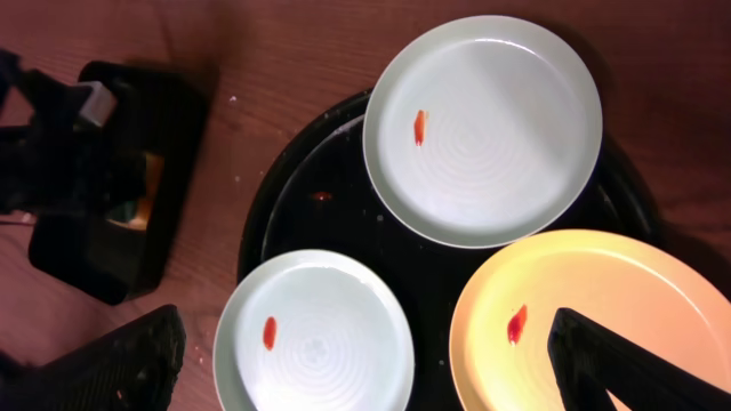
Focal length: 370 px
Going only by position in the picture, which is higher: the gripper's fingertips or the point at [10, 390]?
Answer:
the gripper's fingertips
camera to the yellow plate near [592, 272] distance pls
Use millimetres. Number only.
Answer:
275
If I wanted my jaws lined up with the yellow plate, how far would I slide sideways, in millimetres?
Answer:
171 to the right
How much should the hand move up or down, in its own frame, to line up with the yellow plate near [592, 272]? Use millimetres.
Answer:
90 down
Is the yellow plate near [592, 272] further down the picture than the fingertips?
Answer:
no
